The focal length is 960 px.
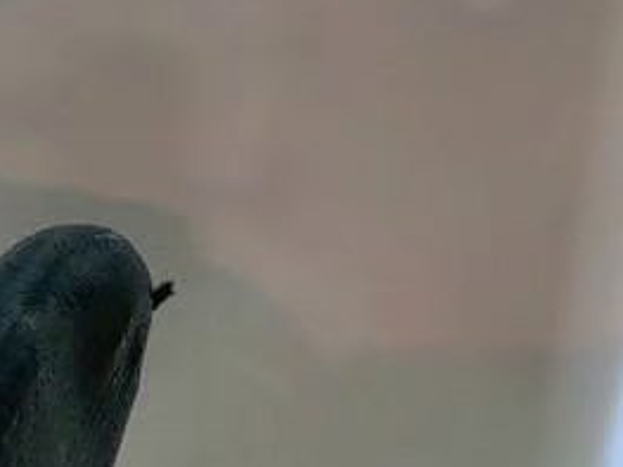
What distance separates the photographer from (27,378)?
75 millimetres

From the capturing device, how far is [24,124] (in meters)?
0.345

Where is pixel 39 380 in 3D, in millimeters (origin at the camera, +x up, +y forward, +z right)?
(-11, 76, -21)

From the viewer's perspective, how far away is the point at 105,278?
93 millimetres

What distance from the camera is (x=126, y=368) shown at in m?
0.100

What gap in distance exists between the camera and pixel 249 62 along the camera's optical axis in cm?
38.9

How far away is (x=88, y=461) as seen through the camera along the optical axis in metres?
0.087

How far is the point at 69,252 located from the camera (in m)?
0.093

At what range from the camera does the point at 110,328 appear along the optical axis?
0.308 ft

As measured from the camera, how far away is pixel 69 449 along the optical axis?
8.2 cm
